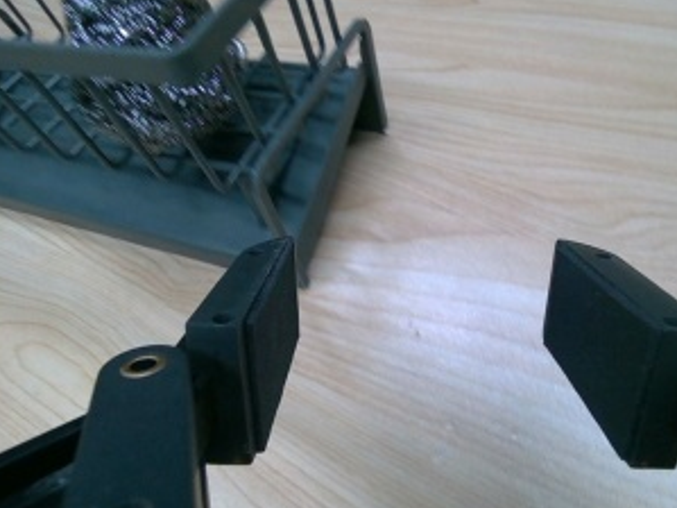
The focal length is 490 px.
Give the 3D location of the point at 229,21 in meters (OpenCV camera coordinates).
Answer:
(-0.028, -0.061, 0.132)

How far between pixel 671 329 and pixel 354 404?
116 mm

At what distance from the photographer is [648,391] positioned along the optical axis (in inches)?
2.75

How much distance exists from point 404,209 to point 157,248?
4.43 inches

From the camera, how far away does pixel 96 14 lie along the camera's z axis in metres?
0.172

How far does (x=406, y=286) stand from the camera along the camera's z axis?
0.188 m

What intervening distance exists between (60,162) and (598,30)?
0.281 metres

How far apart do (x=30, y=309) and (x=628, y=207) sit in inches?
10.16

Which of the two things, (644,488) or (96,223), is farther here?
(96,223)

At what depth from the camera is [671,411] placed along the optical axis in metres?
0.070

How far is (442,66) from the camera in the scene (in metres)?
0.258

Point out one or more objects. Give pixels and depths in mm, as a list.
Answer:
- basket (336, 157): 205 mm

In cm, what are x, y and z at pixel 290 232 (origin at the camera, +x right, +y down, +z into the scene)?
(-1.8, -0.8, 19.2)

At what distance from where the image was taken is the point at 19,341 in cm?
22.2

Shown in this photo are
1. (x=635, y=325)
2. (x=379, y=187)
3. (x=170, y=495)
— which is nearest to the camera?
(x=170, y=495)

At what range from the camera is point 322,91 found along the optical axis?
8.32 inches

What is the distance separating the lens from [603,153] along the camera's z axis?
0.200 m

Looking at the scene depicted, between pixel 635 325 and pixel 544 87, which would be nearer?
pixel 635 325
